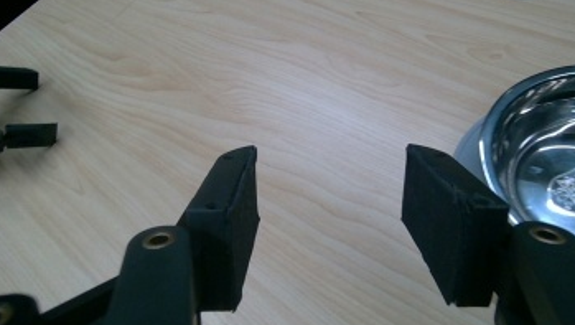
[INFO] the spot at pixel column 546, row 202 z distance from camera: 227 mm
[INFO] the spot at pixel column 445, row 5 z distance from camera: 329 mm
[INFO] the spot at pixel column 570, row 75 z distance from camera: 216 mm
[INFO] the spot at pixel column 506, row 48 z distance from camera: 292 mm
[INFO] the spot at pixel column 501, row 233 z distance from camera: 69 mm
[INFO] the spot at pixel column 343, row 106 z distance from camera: 304 mm
